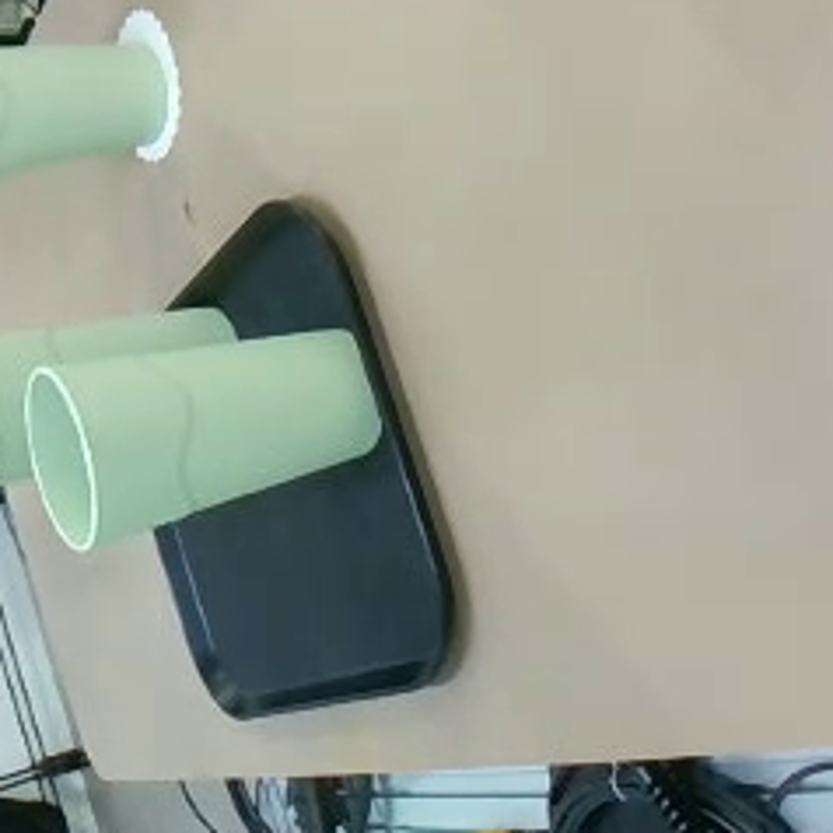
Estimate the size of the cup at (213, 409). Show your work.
Real size ~ 16.7 cm
Edges: (36, 469), (361, 360)
Apparent size = sqrt((361 - 36)**2 + (469 - 360)**2) = 343 px
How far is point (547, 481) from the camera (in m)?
0.524
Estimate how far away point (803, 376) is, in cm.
39.2
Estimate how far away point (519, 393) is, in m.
0.525
